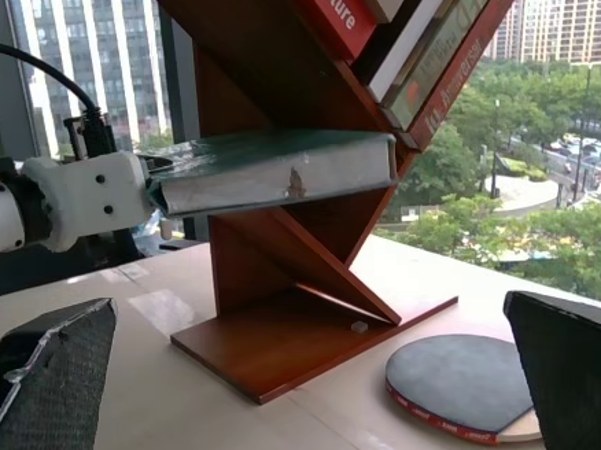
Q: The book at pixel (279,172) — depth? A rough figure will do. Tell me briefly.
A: It's 34 centimetres away.
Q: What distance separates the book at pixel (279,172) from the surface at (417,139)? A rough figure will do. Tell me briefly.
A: Estimated: 17 centimetres.
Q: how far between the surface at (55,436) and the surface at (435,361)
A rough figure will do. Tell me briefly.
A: Approximately 42 centimetres.
